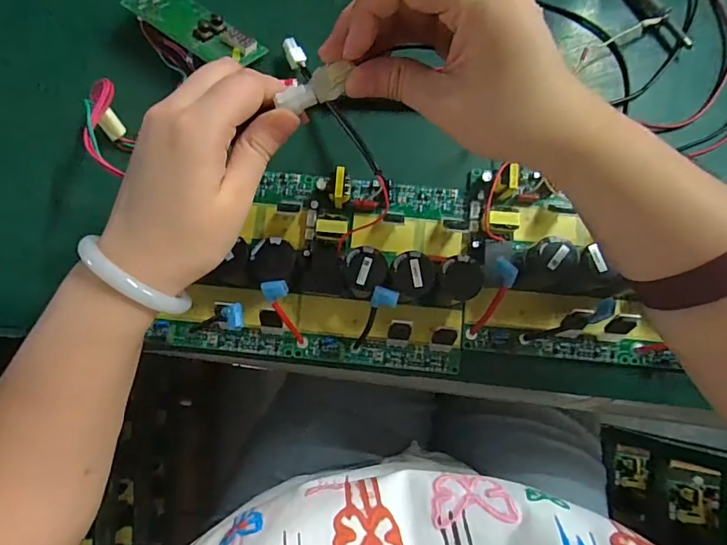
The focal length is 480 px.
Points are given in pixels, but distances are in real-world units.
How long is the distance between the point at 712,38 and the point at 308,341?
40.0cm

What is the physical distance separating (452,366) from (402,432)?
191mm

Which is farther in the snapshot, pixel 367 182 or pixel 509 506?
pixel 367 182

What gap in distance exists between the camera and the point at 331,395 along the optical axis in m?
0.512

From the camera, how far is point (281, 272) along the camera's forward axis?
31.4cm

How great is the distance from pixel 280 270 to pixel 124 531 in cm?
63.7

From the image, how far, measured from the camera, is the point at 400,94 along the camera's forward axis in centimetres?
24.1

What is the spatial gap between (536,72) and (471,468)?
0.416 meters

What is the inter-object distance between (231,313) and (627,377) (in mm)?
290

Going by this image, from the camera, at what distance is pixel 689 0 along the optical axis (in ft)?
1.318

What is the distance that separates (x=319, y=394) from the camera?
0.513 m

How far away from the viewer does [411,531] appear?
259 mm

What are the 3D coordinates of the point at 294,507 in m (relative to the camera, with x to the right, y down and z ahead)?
(-0.038, 0.127, 0.261)

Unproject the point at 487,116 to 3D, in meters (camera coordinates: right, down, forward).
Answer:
(0.057, -0.073, 0.226)

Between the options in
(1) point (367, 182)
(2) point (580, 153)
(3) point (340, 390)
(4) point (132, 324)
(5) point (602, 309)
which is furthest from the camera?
(3) point (340, 390)

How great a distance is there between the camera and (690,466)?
2.384 ft

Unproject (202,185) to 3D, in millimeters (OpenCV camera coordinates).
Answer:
(-76, -41, 222)

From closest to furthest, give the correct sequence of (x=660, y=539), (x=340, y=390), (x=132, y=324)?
(x=132, y=324)
(x=340, y=390)
(x=660, y=539)

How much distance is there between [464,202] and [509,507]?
8.32 inches

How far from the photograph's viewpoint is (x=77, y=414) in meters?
0.243

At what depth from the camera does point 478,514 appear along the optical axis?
0.256 metres

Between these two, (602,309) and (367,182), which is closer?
(602,309)
